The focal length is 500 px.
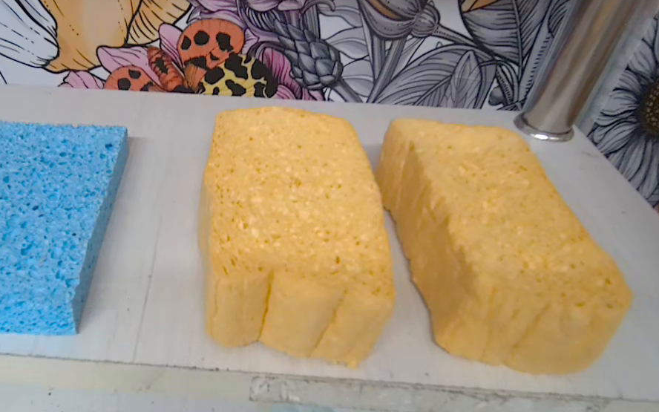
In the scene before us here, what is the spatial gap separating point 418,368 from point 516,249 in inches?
1.92

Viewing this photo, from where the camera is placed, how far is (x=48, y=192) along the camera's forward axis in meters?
0.191

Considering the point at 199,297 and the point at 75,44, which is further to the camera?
the point at 75,44

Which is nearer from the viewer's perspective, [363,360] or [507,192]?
[363,360]

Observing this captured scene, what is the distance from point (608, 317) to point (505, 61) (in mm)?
348

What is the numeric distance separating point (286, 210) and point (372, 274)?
3.7cm

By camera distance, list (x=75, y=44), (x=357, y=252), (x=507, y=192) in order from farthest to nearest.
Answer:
1. (x=75, y=44)
2. (x=507, y=192)
3. (x=357, y=252)

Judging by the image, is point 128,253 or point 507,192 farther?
point 507,192

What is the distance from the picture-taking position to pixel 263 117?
0.749ft

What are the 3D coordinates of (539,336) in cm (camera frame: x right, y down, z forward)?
(6.3, 4.0, 17.5)

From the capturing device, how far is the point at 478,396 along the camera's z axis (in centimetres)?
18.1

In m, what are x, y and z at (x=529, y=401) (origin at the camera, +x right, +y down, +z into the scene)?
(0.064, 0.063, 0.184)

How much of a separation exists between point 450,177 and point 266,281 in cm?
9.4

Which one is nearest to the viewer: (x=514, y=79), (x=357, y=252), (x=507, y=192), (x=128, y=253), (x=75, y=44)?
(x=357, y=252)

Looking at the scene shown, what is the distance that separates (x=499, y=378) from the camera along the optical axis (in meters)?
0.183

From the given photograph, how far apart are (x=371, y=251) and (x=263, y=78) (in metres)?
0.305

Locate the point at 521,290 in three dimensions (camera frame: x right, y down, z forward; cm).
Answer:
(5.5, 2.6, 17.1)

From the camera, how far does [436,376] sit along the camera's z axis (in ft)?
0.585

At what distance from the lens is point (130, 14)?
388mm

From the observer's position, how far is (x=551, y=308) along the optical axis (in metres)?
0.170

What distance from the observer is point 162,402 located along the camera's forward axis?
0.213 metres

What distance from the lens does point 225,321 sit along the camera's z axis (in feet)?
0.521
